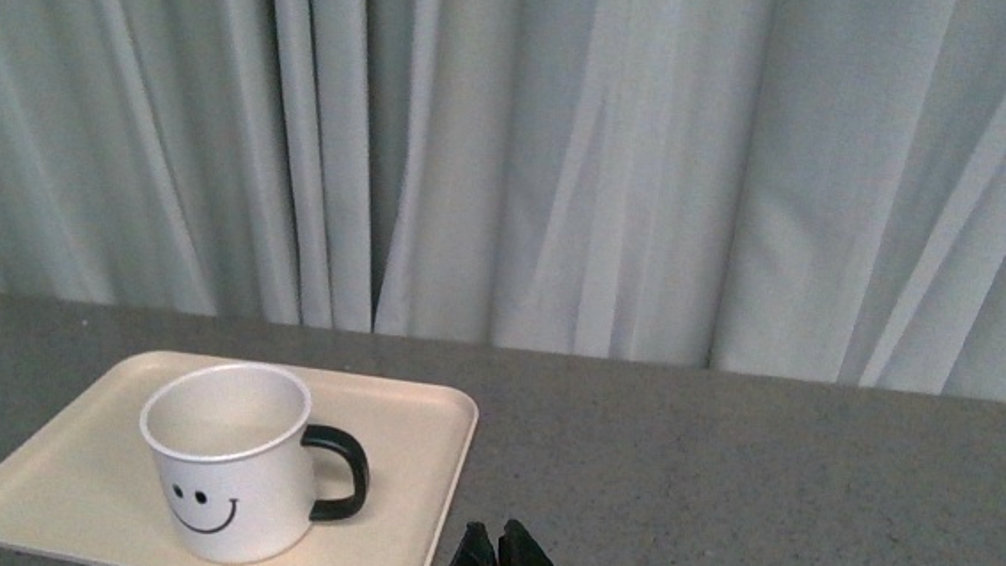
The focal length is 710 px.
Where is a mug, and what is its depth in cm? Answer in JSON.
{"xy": [229, 465], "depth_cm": 35.7}
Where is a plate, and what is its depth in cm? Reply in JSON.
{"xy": [50, 485], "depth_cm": 47.8}
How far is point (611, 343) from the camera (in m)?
0.606
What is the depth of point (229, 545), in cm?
39.7
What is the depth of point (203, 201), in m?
0.639
